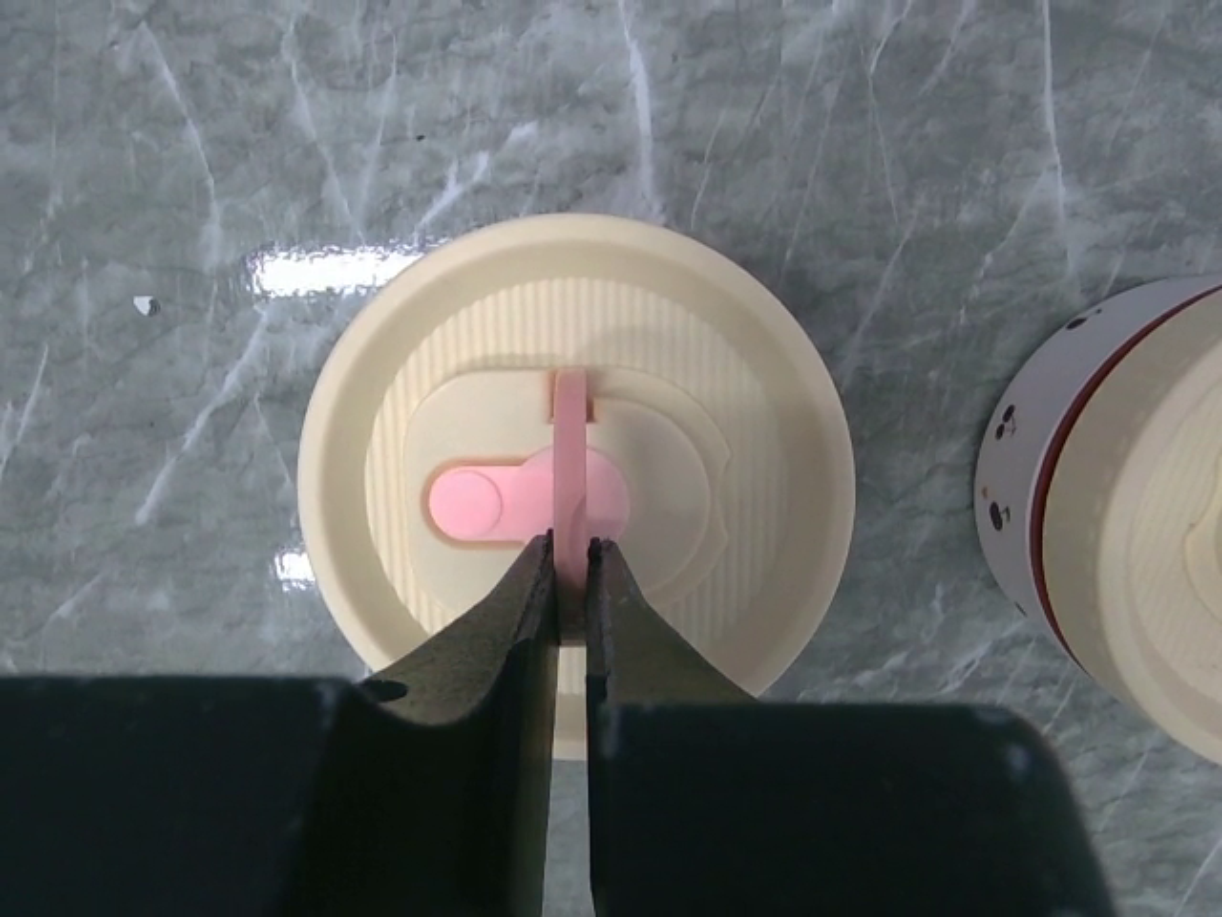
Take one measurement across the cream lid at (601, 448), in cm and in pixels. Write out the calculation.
Actual size ≈ 11.1 cm
Opposite edges: (304, 426), (854, 468)
Size in pixels = √((854 − 304)² + (468 − 426)²) = 552 px
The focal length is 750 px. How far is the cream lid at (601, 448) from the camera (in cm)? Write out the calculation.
Depth = focal length × actual size / size in pixels = 750 × 11.1 / 552 = 15.1 cm
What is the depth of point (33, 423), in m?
0.22
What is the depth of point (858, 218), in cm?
20.6
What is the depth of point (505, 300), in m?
0.15
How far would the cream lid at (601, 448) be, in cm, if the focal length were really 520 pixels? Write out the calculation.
Depth = focal length × actual size / size in pixels = 520 × 11.1 / 552 = 10.5 cm
